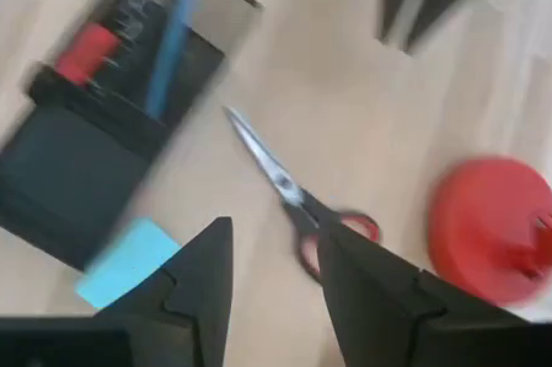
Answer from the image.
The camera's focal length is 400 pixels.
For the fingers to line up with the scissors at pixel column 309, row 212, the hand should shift six centimetres to the right.
